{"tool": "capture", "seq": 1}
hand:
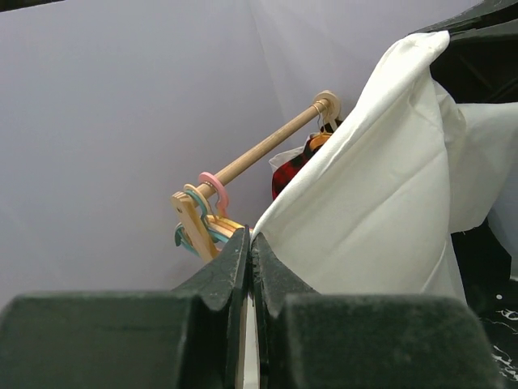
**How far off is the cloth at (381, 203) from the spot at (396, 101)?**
Straight line: 6.1 centimeters.

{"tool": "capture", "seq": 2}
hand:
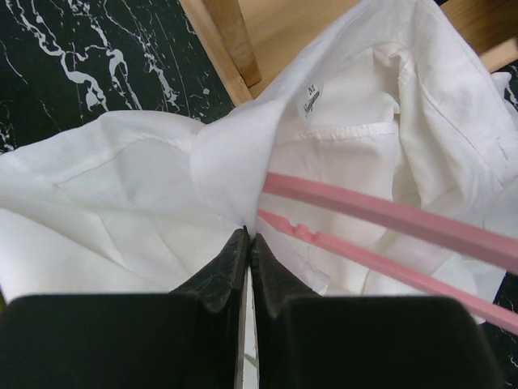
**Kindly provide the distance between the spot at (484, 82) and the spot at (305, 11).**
About 17.3 centimeters, straight-line.

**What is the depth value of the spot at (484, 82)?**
Roughly 19.6 centimeters from the viewpoint.

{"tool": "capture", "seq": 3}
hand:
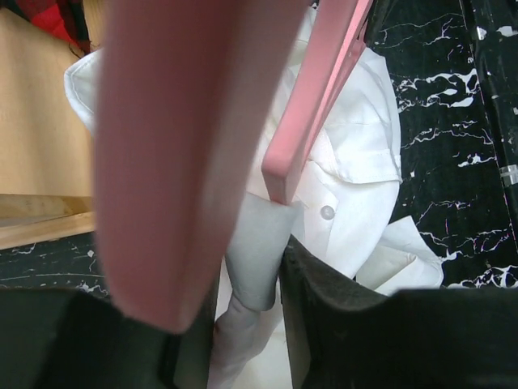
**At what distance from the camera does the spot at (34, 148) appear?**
Its depth is about 31.3 centimeters.

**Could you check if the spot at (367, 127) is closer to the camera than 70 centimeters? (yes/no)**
Yes.

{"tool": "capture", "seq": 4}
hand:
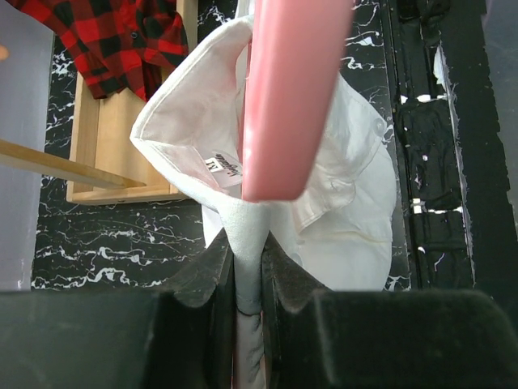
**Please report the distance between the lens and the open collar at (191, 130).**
Roughly 15.4 centimeters.

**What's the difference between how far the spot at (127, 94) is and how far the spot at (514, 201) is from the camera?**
Around 22.5 centimeters, I think.

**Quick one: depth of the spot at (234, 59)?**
The camera is 14.0 centimeters from the spot at (234, 59).

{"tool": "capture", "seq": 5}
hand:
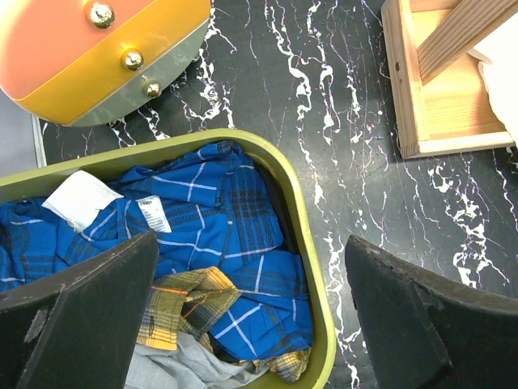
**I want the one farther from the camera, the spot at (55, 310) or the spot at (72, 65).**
It would be the spot at (72, 65).

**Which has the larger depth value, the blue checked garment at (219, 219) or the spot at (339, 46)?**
The spot at (339, 46), by depth.

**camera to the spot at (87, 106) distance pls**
It's roughly 36.0 centimeters from the lens.

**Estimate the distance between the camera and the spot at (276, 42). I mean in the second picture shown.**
That's 30.3 centimeters.

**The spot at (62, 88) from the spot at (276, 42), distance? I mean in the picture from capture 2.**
Roughly 23.1 centimeters.

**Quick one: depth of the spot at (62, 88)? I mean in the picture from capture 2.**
33.5 centimeters.

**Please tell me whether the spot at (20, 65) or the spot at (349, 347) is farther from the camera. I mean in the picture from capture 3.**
The spot at (20, 65) is further away.

